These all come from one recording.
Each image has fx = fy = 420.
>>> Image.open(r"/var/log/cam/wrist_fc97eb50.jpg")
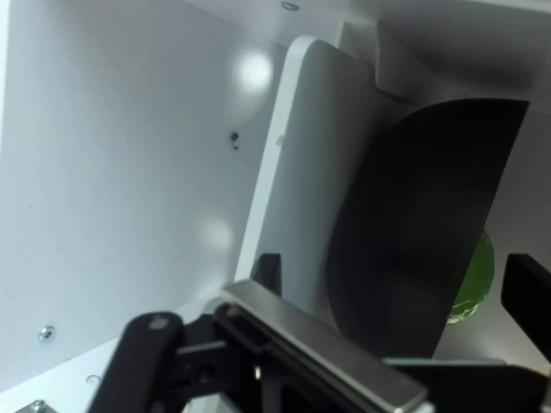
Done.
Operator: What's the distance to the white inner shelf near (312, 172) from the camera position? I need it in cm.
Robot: 16.6cm
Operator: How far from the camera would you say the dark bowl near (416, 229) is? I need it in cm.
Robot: 16.9cm
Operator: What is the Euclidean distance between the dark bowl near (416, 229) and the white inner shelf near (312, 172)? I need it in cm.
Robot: 4.9cm
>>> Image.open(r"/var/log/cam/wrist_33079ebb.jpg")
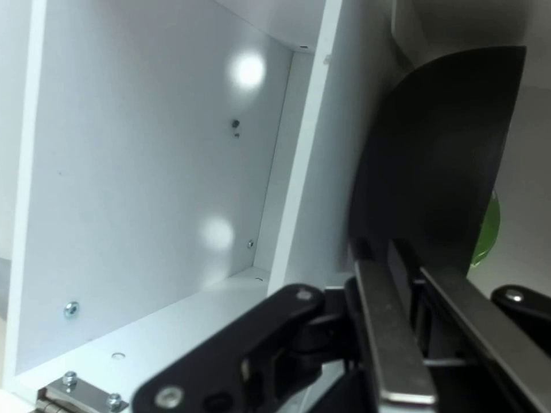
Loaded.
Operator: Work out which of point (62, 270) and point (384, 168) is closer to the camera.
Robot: point (384, 168)
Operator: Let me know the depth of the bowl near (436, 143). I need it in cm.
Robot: 19.3cm
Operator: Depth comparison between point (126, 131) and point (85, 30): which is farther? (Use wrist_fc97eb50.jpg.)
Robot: point (126, 131)
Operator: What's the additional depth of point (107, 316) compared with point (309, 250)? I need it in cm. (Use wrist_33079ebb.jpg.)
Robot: 10.5cm
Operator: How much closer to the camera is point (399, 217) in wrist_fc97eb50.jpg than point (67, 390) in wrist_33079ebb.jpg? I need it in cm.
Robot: 5.8cm
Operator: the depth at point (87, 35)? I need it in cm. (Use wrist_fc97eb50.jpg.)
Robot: 22.3cm
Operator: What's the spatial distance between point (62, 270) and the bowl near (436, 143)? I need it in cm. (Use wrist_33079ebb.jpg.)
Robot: 21.5cm
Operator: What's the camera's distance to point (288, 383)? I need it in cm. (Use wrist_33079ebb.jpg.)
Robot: 11.2cm
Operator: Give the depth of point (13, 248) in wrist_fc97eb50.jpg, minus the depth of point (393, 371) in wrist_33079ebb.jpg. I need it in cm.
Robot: 15.3cm
